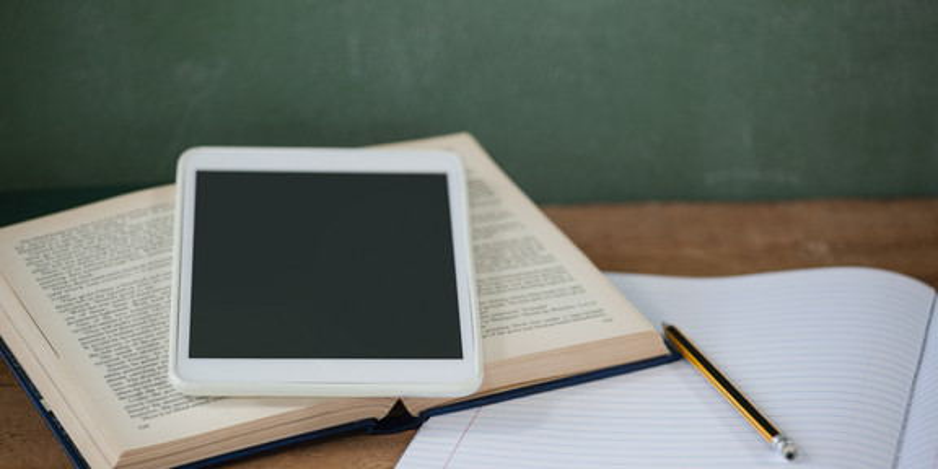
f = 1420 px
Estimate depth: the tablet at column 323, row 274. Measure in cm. 64.5cm
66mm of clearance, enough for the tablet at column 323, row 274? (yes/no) No
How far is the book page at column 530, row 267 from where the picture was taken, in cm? 69.1cm
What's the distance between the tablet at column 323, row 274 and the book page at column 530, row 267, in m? 0.106m
